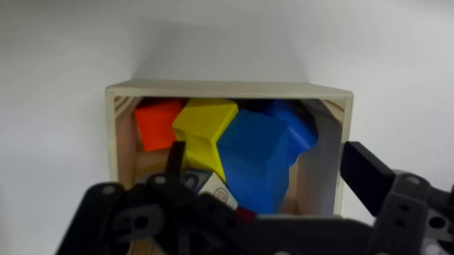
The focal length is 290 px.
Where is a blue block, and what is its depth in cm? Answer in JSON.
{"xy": [252, 147], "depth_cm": 16.7}
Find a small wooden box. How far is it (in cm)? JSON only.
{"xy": [314, 193], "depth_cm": 20.2}
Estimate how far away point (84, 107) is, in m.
0.208
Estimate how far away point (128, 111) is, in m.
0.172
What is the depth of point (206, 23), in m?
0.201
